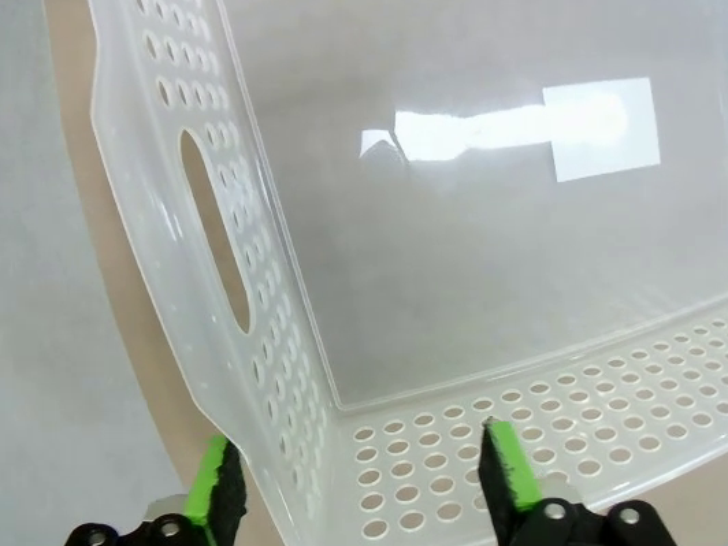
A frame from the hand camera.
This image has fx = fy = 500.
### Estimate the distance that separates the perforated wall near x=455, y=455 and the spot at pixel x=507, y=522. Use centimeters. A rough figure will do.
6cm

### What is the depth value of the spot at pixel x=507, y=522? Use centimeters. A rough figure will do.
10cm

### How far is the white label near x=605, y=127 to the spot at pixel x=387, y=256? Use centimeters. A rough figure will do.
10cm

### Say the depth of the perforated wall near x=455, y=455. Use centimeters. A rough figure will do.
16cm

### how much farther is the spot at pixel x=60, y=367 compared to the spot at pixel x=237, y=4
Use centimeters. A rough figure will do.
90cm

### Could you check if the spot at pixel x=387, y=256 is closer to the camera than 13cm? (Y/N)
N

